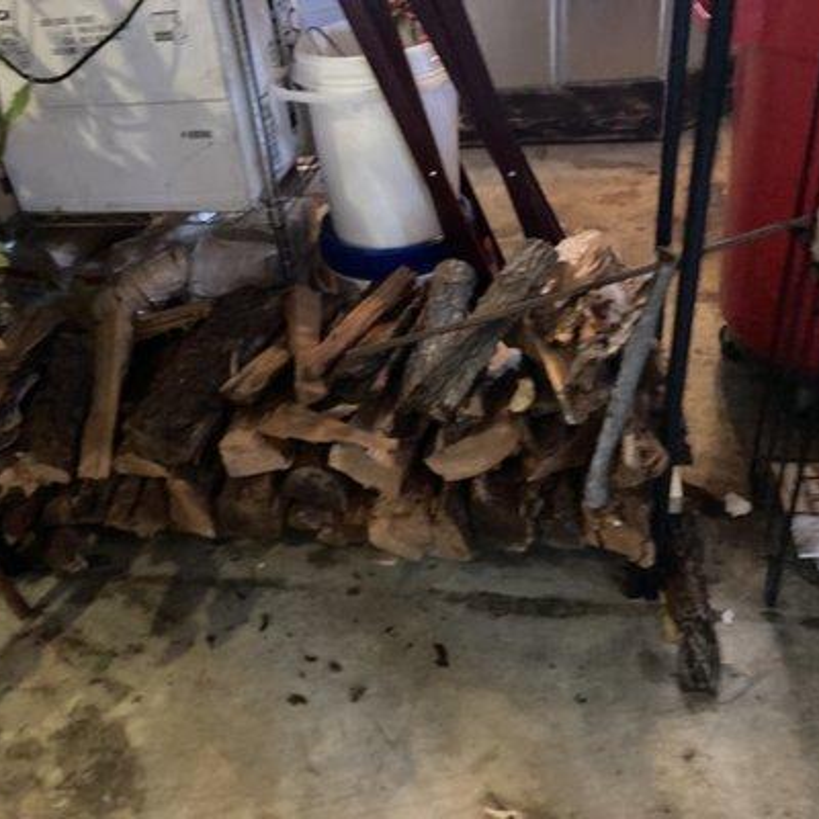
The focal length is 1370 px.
What's the overall length of the white plastic container? Round it. -> Approx. 0.4m
how far between the firewood pile near [297, 410] and the white plastic container near [373, 140]
Round it. -> Approx. 0.5m
